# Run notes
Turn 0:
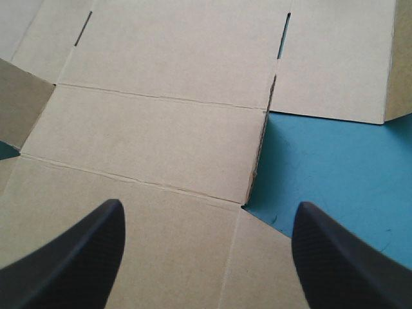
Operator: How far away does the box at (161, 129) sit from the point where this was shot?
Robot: 34.6 cm
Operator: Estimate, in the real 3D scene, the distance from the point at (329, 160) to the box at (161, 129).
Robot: 17.2 cm
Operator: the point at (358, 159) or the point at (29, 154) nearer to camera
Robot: the point at (358, 159)
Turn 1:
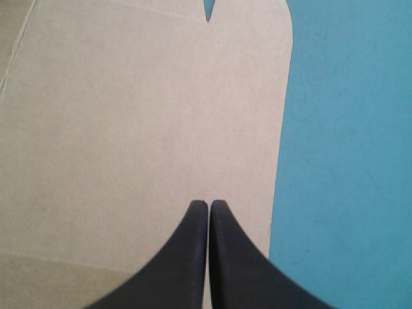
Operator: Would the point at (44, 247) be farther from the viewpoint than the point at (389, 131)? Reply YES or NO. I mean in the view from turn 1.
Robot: NO
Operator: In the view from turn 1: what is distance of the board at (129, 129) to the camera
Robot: 32.3 cm
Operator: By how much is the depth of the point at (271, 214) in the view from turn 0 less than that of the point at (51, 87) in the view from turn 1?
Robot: 4.4 cm
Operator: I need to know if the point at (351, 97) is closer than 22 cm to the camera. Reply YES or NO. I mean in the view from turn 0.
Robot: NO
